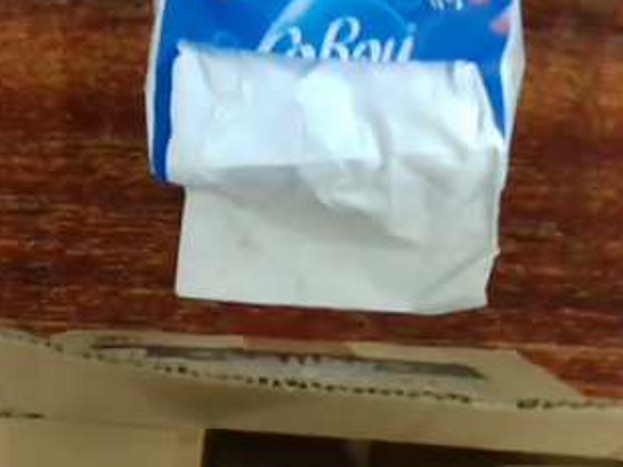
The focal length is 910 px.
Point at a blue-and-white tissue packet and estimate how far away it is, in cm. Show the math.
Position in the image: (340, 55)
Endpoints: (147, 111), (508, 135)
Apparent size = √((508 - 147)² + (135 - 111)²) = 362 px
Actual size ≈ 14.1 cm
Distance from the camera = focal length · actual size / apparent size = 910 · 14.1 / 362 = 35.4 cm
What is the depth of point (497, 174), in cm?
35.8
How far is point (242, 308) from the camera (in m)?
0.409
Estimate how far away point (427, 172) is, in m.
0.357
